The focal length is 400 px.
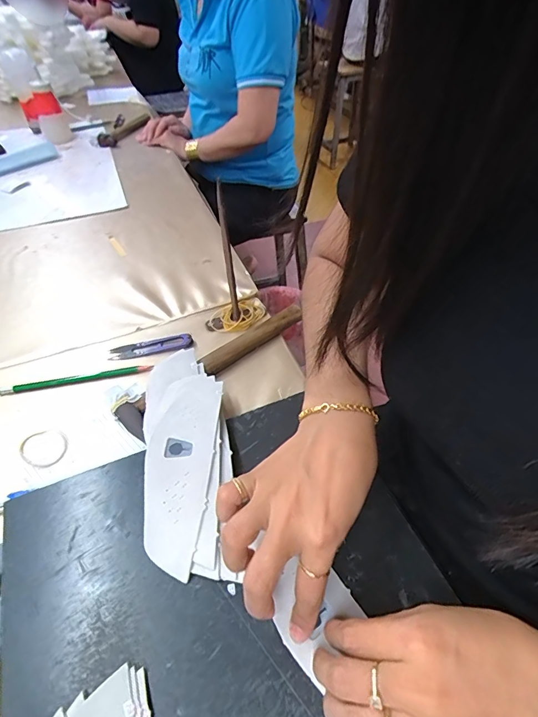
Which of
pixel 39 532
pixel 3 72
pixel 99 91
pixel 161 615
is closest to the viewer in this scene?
pixel 161 615

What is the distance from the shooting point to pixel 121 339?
1.668ft

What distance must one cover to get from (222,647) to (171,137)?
1.015m

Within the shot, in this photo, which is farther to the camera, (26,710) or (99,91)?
(99,91)

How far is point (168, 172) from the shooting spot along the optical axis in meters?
0.862

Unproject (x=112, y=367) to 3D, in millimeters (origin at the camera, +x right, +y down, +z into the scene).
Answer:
(-185, 11, 474)

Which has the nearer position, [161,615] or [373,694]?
[373,694]

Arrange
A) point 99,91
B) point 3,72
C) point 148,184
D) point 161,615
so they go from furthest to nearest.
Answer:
1. point 99,91
2. point 3,72
3. point 148,184
4. point 161,615

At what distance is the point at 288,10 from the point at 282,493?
2.991ft

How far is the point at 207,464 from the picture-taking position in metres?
0.333

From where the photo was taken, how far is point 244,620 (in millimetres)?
279

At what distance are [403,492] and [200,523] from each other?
0.602 ft

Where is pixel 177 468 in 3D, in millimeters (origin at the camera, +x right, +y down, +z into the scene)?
(-75, 91, 330)

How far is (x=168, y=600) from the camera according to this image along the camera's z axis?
0.288 meters

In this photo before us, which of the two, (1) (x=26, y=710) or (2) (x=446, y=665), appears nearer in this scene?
(2) (x=446, y=665)

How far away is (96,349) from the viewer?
1.637ft

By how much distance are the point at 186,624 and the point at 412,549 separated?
17.4 centimetres

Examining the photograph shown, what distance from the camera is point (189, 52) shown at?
2.816 ft

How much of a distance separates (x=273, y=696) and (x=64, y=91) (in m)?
1.491

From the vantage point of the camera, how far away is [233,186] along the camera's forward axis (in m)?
1.029

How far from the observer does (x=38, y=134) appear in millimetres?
1030

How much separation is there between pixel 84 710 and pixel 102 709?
0.011 m

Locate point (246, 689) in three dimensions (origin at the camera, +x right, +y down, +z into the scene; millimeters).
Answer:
(-14, 211, 254)
